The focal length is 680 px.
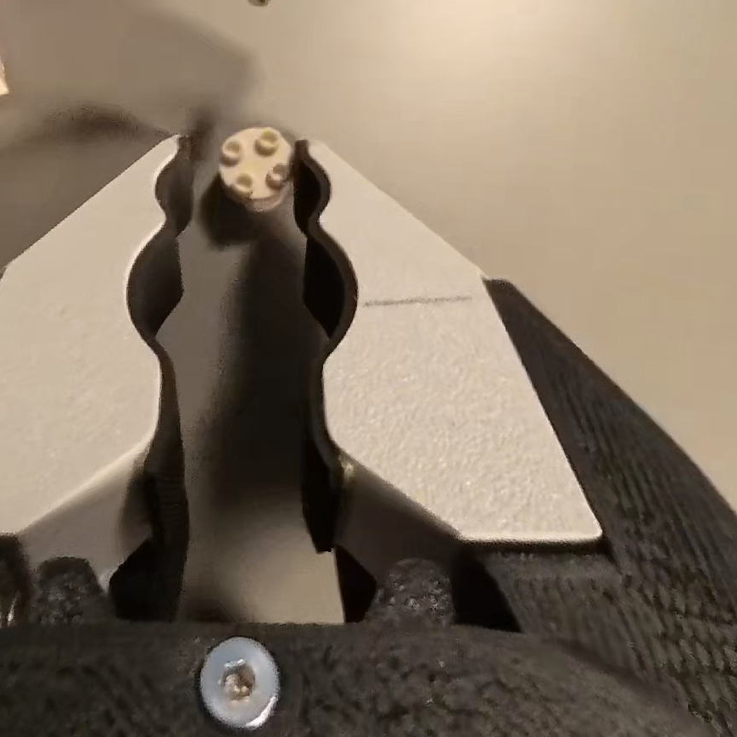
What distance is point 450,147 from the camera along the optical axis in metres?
0.154

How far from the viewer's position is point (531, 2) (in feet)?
0.528

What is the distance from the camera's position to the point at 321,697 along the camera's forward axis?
56 mm

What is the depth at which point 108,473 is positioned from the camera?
70 mm

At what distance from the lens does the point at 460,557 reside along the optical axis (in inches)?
2.81

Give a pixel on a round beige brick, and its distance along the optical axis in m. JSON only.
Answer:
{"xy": [253, 174], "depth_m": 0.132}

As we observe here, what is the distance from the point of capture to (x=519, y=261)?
0.155 m
